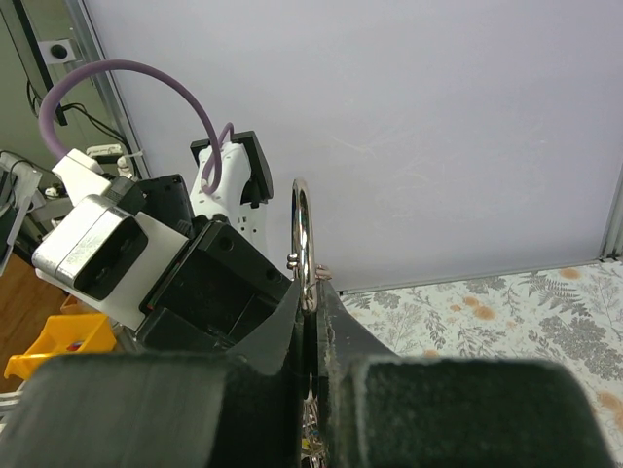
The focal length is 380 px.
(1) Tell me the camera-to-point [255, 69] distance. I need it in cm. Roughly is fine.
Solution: 71 centimeters
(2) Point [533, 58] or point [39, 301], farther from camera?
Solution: Point [39, 301]
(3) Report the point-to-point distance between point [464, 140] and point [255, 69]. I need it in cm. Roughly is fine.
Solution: 44 centimeters
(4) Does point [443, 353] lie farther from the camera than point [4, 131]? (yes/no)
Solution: No
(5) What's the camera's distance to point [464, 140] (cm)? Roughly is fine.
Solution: 78 centimeters
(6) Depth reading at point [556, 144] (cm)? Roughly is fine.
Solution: 78 centimeters
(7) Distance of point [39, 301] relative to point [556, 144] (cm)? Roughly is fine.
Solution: 220 centimeters
